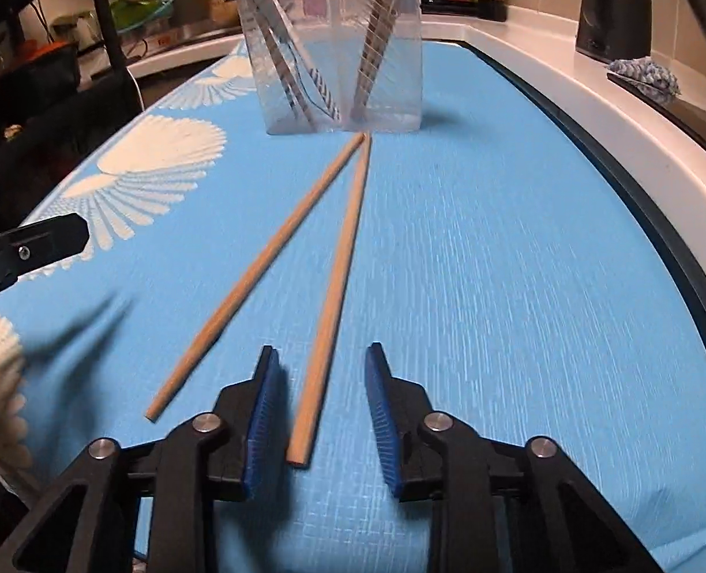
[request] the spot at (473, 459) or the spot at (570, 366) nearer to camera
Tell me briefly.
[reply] It's the spot at (473, 459).
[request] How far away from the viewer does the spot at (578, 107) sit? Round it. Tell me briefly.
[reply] Depth: 25 centimeters.
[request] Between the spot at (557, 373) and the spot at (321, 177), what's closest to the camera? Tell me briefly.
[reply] That would be the spot at (557, 373).
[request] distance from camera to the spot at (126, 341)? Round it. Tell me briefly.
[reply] 14 centimeters from the camera.
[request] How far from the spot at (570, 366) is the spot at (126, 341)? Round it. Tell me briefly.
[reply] Roughly 20 centimeters.
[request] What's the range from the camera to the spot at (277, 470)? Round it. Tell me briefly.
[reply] Looks like 11 centimeters.
